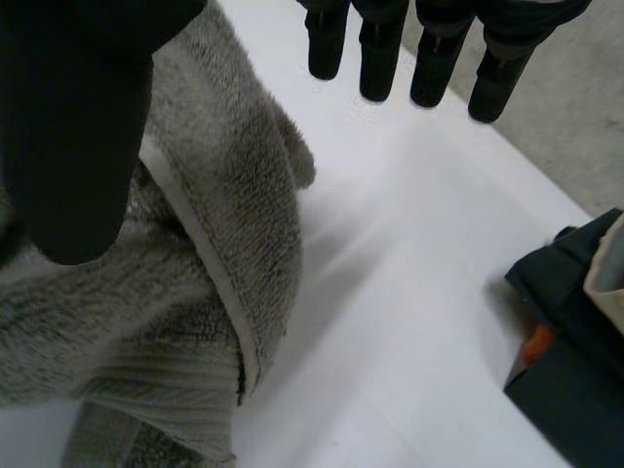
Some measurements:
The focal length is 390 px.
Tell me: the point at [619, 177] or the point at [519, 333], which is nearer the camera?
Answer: Going with the point at [519, 333].
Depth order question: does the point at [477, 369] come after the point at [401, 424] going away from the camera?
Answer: Yes
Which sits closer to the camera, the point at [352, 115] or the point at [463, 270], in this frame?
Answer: The point at [463, 270] is closer.
